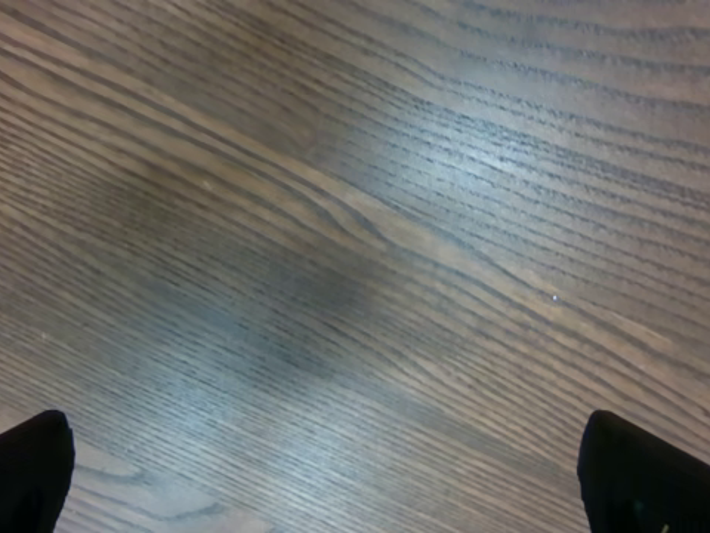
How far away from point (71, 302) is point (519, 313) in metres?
0.190

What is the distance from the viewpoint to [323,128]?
18.4 centimetres

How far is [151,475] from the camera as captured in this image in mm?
219

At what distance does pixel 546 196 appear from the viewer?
0.194 metres

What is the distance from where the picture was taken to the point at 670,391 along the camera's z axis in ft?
0.712

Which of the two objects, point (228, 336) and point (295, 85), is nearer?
point (295, 85)

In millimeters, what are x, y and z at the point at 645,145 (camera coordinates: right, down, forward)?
(110, -46, 191)

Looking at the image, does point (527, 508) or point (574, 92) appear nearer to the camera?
point (574, 92)

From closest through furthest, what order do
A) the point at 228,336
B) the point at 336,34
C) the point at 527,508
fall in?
the point at 336,34 < the point at 228,336 < the point at 527,508

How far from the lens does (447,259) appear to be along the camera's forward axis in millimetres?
198

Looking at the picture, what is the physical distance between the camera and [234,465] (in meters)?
0.219

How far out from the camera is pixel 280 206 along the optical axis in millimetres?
190

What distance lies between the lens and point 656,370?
214 mm

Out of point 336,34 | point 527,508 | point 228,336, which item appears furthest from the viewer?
point 527,508

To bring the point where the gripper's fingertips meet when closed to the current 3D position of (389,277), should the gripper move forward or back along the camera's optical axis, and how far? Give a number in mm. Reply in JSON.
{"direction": "forward", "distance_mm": 104}

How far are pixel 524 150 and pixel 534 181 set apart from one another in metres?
0.013

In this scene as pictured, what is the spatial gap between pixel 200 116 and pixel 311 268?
0.074 meters

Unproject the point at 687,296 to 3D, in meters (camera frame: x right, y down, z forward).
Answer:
(0.136, 0.012, 0.207)

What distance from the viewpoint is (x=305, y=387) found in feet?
0.689

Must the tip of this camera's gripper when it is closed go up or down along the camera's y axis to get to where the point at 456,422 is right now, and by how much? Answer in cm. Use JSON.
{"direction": "down", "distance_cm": 3.5}

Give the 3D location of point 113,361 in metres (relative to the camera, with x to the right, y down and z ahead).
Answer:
(-0.107, 0.042, 0.204)

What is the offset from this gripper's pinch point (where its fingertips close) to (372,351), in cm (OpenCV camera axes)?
(1.5, 0.2, 11.2)

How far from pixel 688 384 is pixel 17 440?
24.6 centimetres

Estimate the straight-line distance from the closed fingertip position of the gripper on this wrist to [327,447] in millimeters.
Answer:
133

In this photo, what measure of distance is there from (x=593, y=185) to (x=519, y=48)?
0.060 m

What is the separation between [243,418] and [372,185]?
0.384 ft

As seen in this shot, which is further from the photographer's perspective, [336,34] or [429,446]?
[429,446]
